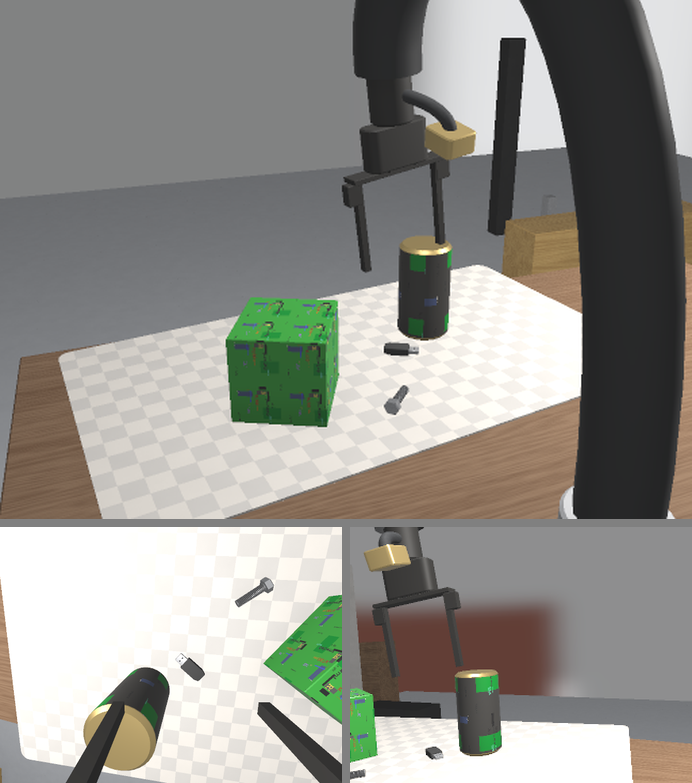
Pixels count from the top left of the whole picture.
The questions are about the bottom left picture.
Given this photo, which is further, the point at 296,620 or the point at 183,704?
the point at 183,704

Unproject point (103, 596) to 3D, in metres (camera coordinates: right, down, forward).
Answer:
(-0.092, -0.079, 0.261)

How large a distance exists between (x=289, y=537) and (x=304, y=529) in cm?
1.6

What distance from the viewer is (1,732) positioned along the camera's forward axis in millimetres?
1388

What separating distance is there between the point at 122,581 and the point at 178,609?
0.271 ft

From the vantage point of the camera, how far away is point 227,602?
0.248 m

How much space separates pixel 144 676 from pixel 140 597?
10.5cm

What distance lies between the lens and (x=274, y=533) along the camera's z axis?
8.98 inches

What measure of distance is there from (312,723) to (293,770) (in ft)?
0.249

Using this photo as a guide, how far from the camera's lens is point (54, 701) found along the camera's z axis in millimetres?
303

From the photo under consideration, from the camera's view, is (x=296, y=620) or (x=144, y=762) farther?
(x=296, y=620)

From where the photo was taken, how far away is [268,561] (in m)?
0.235

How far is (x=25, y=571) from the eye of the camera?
0.865ft

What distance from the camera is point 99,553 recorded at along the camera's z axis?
9.83 inches

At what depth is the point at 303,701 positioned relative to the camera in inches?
10.45

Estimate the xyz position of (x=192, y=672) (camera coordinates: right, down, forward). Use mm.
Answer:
(28, 23, 262)
